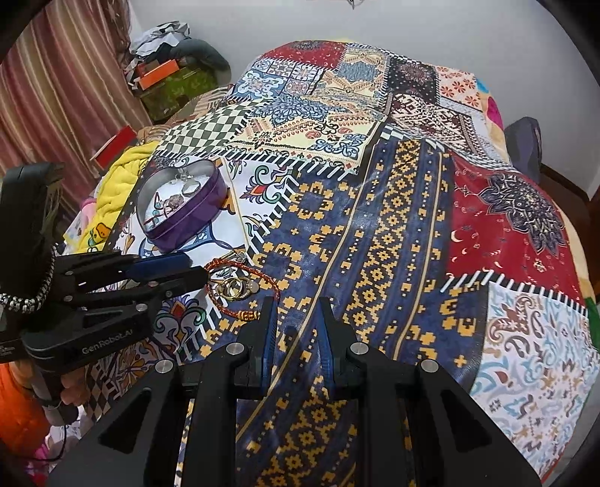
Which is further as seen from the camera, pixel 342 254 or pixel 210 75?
pixel 210 75

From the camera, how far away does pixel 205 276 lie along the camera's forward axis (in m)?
0.166

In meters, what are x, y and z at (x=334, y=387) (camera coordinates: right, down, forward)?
(0.014, 0.046, 0.065)

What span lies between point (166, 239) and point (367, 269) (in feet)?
0.562

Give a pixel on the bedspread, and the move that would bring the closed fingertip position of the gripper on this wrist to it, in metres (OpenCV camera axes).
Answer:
(394, 225), offset (0.082, -0.055, 0.048)

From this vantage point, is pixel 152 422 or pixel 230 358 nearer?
pixel 152 422

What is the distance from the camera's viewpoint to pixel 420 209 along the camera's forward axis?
0.174 m

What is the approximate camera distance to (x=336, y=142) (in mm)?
215

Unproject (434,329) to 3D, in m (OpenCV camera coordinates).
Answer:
(0.081, 0.047, 0.108)

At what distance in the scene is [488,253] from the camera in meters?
0.114

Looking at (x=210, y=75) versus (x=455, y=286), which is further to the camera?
(x=210, y=75)

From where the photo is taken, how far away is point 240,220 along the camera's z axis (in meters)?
0.204

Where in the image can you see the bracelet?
[263,274]

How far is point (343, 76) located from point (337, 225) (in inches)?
19.68

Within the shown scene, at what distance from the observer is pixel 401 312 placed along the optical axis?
13.6 cm

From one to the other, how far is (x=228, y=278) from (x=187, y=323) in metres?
0.048

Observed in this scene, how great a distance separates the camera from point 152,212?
19.9cm

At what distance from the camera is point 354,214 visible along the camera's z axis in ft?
0.624

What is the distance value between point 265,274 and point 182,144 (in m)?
0.254
